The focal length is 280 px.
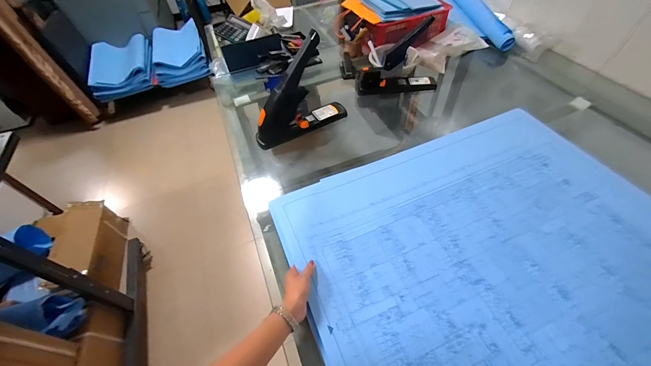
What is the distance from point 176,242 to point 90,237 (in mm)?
446

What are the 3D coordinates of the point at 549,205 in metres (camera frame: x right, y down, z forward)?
(0.593, 0.060, 0.732)

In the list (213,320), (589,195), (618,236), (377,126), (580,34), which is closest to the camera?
(618,236)

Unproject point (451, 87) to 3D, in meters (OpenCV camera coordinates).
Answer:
(0.733, -0.555, 1.614)

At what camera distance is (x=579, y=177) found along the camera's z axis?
0.779m

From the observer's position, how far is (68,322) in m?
1.089

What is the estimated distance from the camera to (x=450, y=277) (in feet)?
2.022

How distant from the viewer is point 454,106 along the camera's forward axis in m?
1.719

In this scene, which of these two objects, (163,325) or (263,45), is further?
(163,325)

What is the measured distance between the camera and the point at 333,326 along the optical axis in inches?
21.90

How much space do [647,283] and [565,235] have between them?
15.7cm

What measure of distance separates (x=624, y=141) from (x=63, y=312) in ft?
7.557

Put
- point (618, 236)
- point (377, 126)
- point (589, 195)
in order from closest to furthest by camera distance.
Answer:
1. point (618, 236)
2. point (589, 195)
3. point (377, 126)

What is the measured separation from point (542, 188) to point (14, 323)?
67.75 inches

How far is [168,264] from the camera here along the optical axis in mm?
1785

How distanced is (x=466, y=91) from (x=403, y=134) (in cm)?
117.0

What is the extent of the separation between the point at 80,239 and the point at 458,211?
1.960 meters

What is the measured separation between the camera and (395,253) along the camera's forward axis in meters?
0.660

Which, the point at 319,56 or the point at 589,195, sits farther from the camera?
the point at 319,56

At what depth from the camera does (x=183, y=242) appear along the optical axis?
181.5 centimetres

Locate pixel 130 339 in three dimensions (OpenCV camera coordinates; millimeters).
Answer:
(-933, 750, 1323)

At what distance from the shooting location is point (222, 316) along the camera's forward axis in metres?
1.514

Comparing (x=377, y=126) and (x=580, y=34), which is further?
(x=377, y=126)
